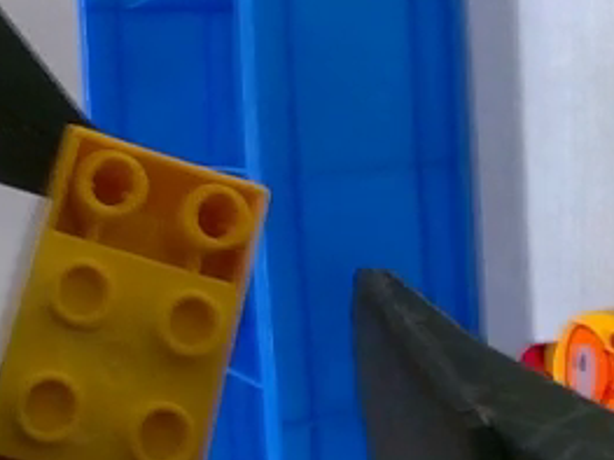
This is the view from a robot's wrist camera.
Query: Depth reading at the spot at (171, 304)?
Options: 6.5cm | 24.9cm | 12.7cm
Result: 12.7cm
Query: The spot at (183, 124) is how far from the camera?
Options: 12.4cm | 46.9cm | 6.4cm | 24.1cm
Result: 46.9cm
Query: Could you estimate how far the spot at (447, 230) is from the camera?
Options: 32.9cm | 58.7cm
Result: 32.9cm
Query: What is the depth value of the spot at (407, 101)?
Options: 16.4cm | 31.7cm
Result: 31.7cm
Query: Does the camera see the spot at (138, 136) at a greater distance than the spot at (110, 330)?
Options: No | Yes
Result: Yes
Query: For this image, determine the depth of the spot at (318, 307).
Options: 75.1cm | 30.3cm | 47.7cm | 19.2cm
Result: 30.3cm
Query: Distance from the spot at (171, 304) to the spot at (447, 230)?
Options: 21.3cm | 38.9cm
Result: 21.3cm
